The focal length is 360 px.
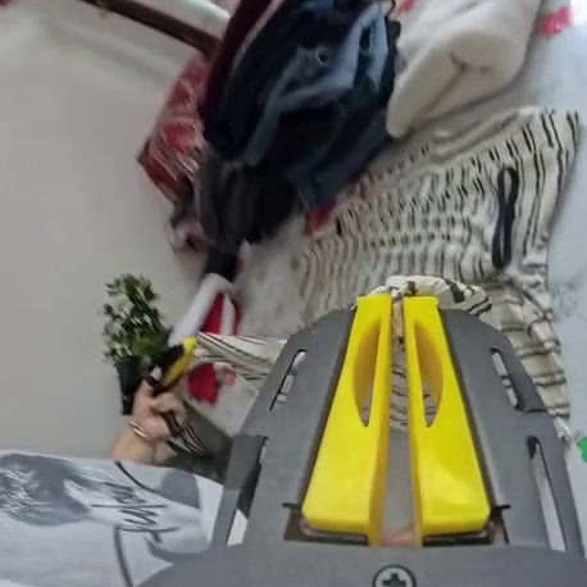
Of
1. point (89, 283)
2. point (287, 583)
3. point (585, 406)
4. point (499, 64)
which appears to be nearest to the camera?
point (287, 583)

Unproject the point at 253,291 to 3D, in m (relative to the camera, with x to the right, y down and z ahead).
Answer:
(-0.144, -0.007, 1.283)

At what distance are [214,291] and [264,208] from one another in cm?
37.6

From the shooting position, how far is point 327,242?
2.659ft

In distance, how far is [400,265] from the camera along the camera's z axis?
505mm

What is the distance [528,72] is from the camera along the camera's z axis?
1.359 feet

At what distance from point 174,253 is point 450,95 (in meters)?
1.962

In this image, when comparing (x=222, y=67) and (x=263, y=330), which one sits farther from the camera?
(x=263, y=330)

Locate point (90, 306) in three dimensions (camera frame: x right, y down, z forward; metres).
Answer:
(-1.158, 0.068, 1.910)

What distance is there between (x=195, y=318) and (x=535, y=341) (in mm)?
1153

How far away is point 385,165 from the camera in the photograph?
28.27 inches

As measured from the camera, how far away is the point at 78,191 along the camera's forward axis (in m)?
1.985

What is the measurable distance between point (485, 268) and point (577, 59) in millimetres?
355

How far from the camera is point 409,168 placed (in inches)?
24.78

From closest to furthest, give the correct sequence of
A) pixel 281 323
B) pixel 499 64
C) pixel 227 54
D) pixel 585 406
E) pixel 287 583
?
pixel 287 583 → pixel 585 406 → pixel 499 64 → pixel 227 54 → pixel 281 323

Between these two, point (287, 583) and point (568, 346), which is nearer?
point (287, 583)

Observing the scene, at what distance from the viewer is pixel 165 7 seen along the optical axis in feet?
5.561

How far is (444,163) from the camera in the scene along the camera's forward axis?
535 millimetres

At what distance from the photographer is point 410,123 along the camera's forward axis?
0.614 m

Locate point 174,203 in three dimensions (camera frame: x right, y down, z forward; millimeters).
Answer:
(-758, -557, 2203)

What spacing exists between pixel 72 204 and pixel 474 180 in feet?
7.320

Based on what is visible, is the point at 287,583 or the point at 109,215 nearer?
the point at 287,583

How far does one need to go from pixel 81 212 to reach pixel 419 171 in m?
2.062
